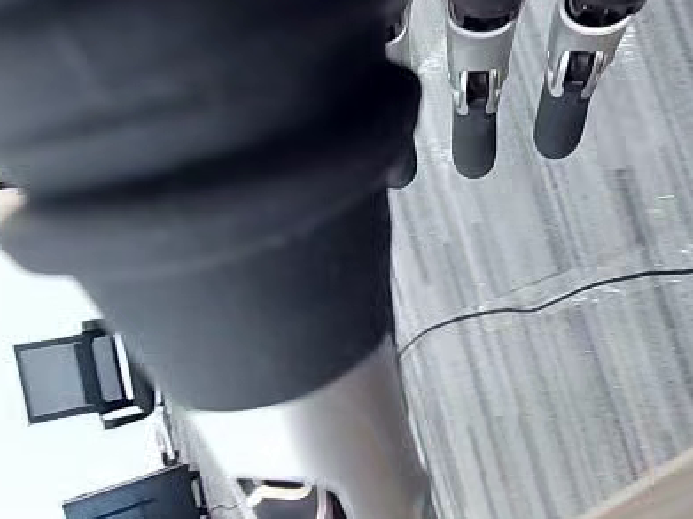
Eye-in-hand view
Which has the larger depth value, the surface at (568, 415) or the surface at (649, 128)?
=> The surface at (568, 415)
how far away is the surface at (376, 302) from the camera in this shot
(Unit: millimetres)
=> Roughly 66 mm
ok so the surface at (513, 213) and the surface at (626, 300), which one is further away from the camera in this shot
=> The surface at (513, 213)
